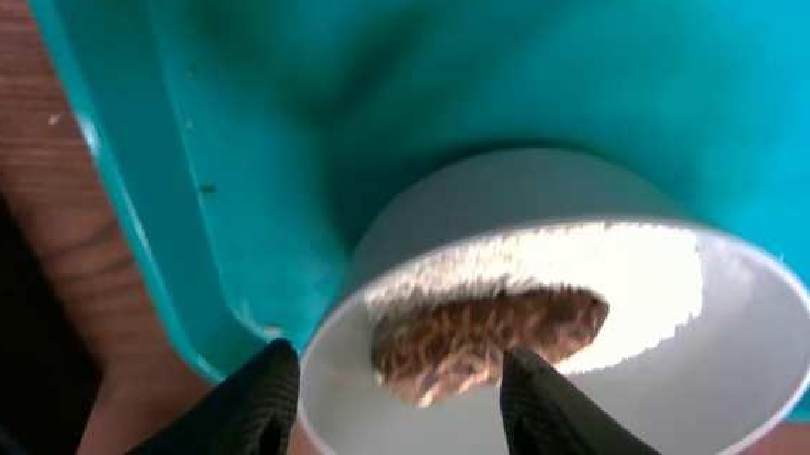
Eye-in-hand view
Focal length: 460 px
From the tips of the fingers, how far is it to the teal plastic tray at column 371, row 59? Approx. 70 millimetres
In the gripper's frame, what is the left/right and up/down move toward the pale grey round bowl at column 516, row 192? Right 24 millimetres, then up 32 millimetres
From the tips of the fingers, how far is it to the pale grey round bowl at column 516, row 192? Approx. 43 millimetres
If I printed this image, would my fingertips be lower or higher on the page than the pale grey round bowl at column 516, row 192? Lower
